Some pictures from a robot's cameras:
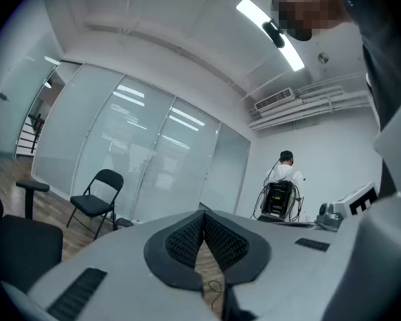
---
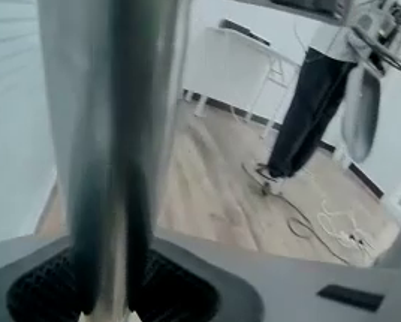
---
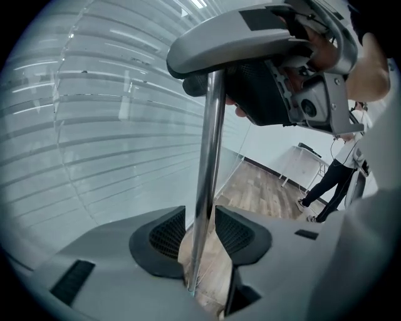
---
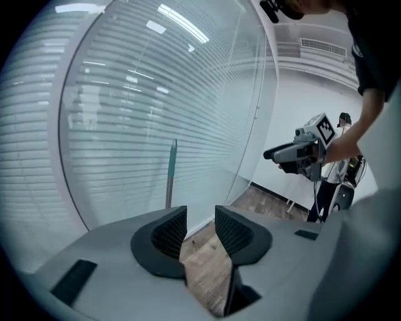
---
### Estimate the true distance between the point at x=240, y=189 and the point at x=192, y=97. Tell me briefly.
That's roughly 1.44 meters.

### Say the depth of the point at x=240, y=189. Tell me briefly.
Roughly 1.40 meters from the viewpoint.

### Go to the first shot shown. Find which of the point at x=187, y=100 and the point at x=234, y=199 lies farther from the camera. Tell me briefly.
It would be the point at x=234, y=199.

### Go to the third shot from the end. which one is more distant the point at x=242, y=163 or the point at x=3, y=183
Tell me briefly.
The point at x=242, y=163, I'd say.

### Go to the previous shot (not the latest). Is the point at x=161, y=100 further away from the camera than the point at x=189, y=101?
no

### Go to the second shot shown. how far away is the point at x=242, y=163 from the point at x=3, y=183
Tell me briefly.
Somewhere around 1.50 meters.

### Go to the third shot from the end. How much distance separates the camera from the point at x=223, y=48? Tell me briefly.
2.04 meters, roughly.

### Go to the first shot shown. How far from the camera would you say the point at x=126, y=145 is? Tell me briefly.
It's about 1.44 meters away.

